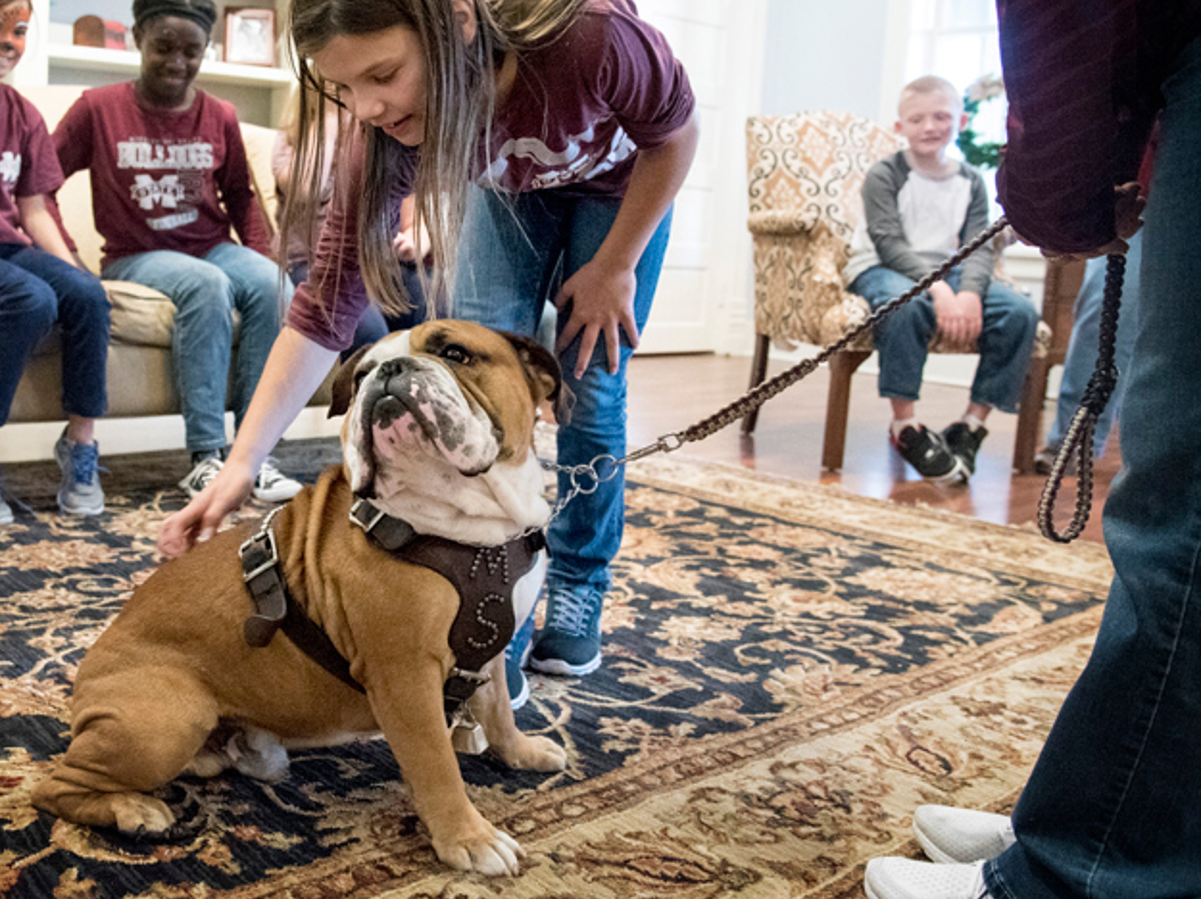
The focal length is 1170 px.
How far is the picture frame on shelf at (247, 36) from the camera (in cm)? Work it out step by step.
Endpoints: (251, 7), (251, 65)
True size ≈ 24.6 cm
Size in pixels = 65 − 7 = 58 px
Depth = focal length × true size ÷ size in pixels = 1170 × 24.6 ÷ 58 = 496.2 cm
